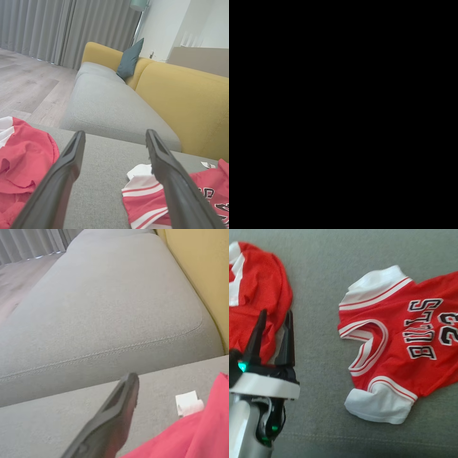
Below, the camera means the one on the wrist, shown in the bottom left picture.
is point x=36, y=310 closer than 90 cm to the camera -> yes
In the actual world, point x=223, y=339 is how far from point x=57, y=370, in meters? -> 0.350 m
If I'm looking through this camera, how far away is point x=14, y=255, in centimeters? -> 359.7 cm
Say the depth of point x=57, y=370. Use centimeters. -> 50.3 cm
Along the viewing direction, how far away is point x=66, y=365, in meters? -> 0.499 m
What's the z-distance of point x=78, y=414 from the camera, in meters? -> 0.306 m
